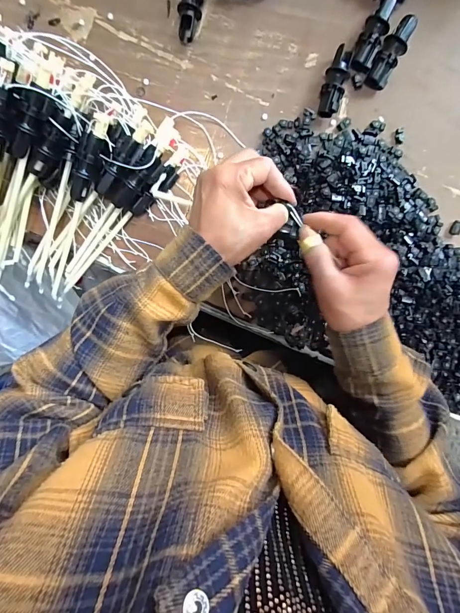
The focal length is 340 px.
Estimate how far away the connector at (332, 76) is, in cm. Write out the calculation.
Endpoints: (344, 43), (320, 117)
Physical size ≈ 8.2 cm
Size in the image = √((344 − 320)² + (117 − 43)²) = 78 px
Depth = focal length × physical size ÷ size in the image = 340 × 8.2 ÷ 78 = 35.7 cm
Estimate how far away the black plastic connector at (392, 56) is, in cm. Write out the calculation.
Endpoints: (411, 14), (372, 89)
Physical size ≈ 8.8 cm
Size in the image = √((411 − 372)² + (89 − 14)²) = 85 px
Depth = focal length × physical size ÷ size in the image = 340 × 8.8 ÷ 85 = 35.2 cm
